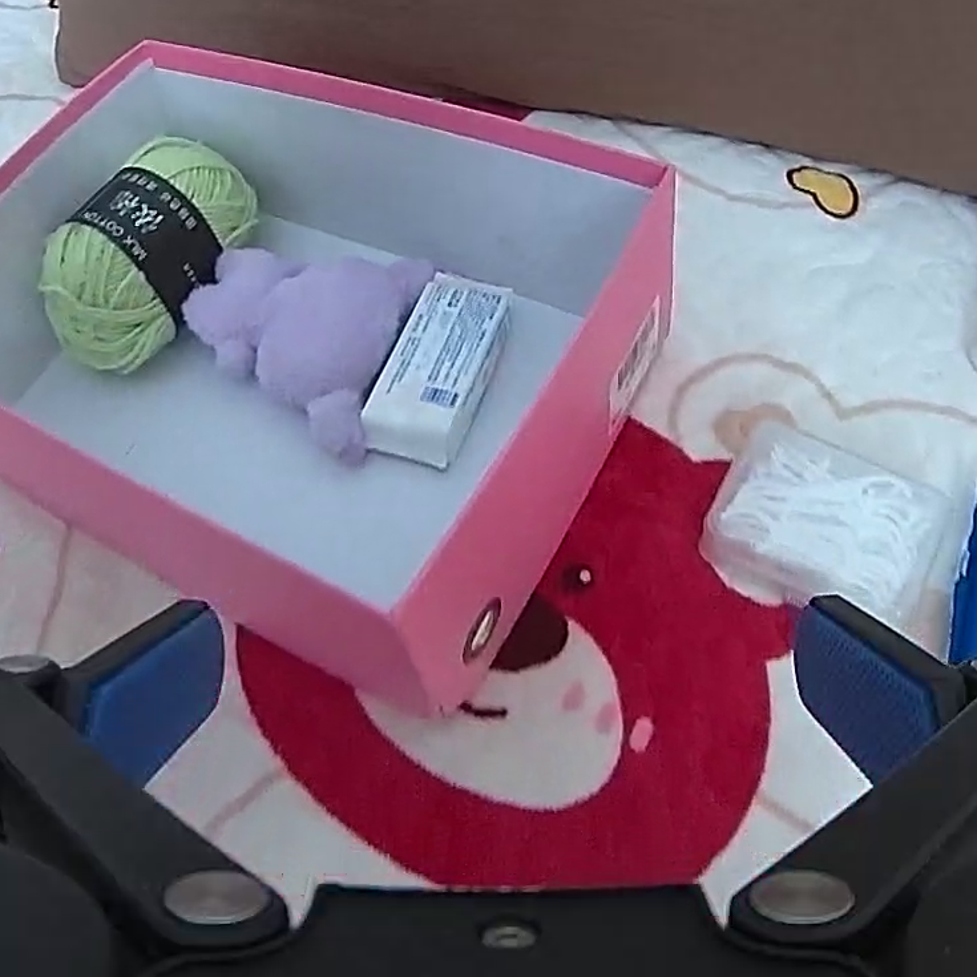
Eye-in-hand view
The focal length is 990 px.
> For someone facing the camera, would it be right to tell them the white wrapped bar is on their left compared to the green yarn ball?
yes
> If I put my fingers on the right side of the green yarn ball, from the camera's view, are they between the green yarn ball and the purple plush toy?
yes
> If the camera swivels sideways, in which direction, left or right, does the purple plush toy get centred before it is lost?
left
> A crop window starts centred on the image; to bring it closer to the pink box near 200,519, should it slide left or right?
left
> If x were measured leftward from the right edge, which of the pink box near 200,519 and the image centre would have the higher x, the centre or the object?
the object
